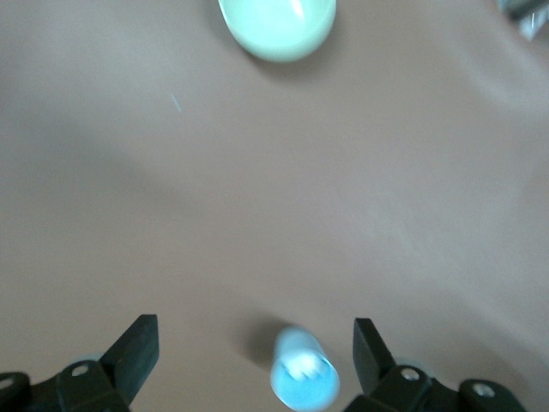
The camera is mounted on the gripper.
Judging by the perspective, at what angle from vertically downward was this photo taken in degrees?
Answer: 7 degrees
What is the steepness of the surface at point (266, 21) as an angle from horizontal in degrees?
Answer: 6 degrees
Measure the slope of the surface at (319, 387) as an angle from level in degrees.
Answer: 39 degrees
